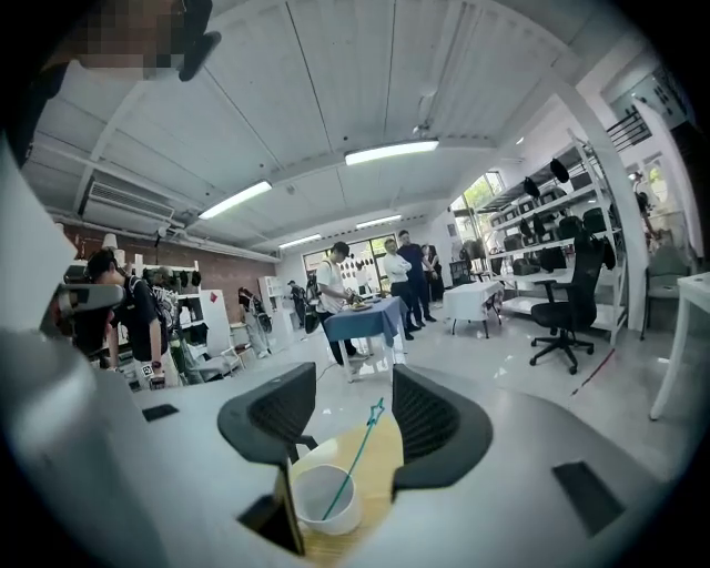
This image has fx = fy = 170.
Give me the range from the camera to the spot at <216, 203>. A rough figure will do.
roughly 180 centimetres
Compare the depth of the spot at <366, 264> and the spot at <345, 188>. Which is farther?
the spot at <366, 264>
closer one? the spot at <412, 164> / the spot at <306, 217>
the spot at <412, 164>
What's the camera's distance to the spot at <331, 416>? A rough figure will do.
roughly 125 centimetres
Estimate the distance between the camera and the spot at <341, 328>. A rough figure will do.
roughly 167 centimetres
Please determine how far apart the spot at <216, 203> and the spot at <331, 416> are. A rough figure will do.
roughly 288 centimetres
